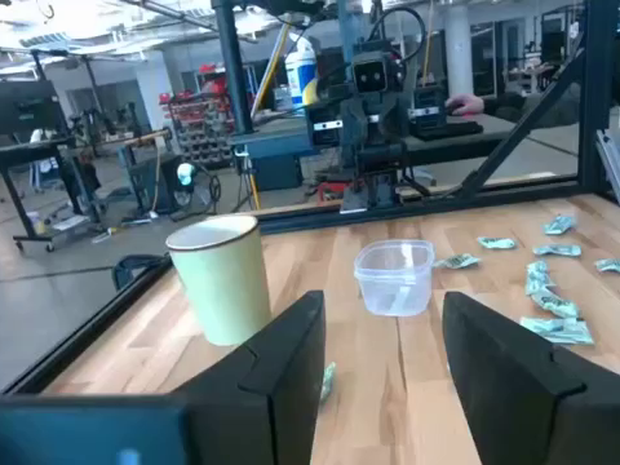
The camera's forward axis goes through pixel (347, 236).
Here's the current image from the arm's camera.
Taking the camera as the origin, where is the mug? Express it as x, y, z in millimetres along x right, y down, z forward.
[-123, 10, 391]
